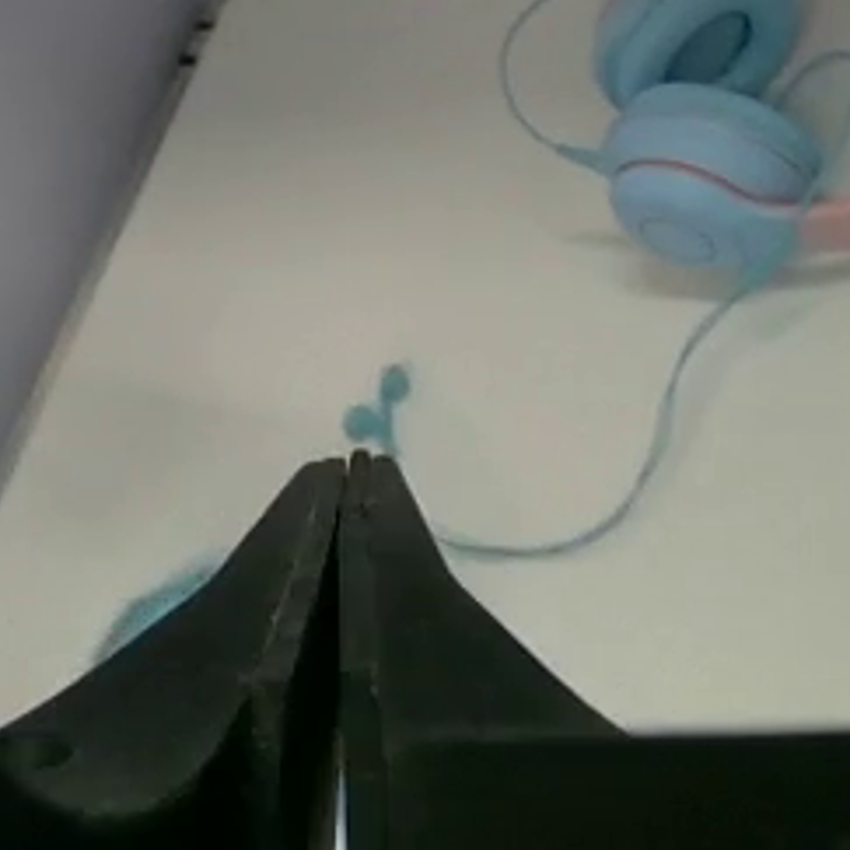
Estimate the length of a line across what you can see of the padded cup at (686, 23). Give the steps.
Physical size ≈ 8.9 cm
Edge pixels: (595, 33), (800, 12)
Size in pixels = √((800 − 595)² + (33 − 12)²) = 206 px
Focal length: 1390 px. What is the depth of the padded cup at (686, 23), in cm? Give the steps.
Depth = focal length × physical size ÷ size in pixels = 1390 × 8.9 ÷ 206 = 60.1 cm
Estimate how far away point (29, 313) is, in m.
0.947
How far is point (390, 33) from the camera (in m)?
0.823
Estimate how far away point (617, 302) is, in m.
0.624
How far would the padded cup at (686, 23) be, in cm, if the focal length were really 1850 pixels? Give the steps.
Depth = focal length × physical size ÷ size in pixels = 1850 × 8.9 ÷ 206 = 79.9 cm
